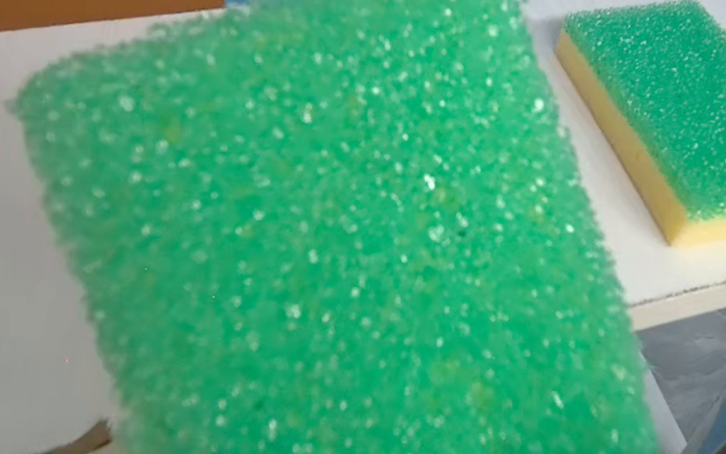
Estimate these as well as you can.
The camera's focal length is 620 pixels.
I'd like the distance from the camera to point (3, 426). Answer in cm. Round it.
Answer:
19
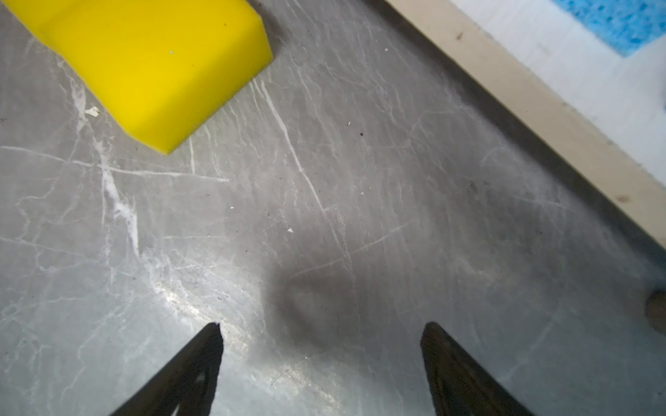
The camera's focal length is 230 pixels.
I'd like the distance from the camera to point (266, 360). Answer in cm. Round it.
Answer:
13
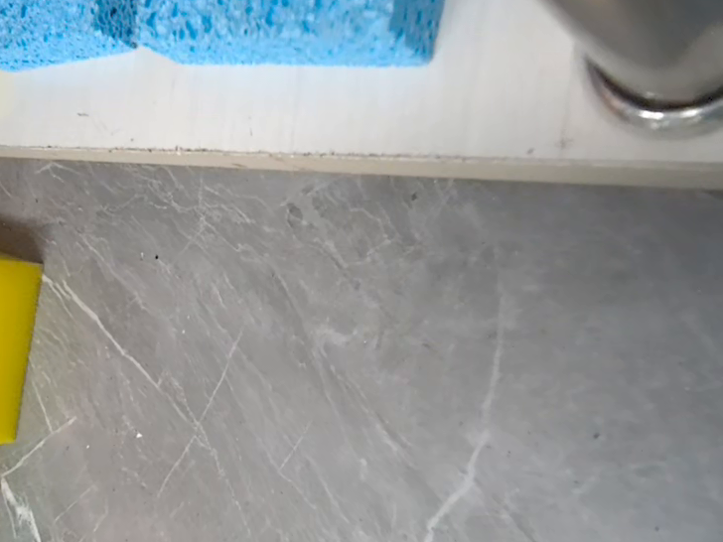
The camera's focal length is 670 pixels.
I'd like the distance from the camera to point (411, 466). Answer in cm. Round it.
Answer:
20
